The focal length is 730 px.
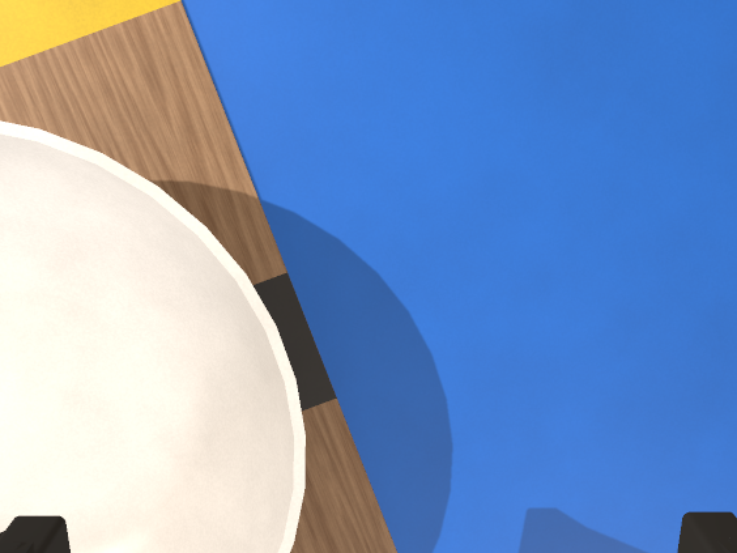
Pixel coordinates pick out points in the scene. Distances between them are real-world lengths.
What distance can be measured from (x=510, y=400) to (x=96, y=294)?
0.135 metres

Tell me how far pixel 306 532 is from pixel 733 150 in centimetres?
18.5

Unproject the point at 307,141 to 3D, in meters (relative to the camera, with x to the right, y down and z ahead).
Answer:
(-0.018, -0.041, 0.221)

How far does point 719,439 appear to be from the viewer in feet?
0.805

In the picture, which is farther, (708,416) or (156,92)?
(708,416)

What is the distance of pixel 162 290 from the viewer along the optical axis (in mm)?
213

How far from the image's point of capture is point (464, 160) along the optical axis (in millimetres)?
225

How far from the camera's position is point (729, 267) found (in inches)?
9.27

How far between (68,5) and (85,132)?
1.42 inches

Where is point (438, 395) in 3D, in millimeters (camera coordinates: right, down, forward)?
(23, 39, 237)

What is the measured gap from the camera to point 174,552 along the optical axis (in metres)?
0.222

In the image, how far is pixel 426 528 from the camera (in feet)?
0.802

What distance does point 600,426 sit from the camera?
0.794ft

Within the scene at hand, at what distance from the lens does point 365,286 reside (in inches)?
9.04

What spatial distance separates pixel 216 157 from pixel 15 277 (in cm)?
7.0
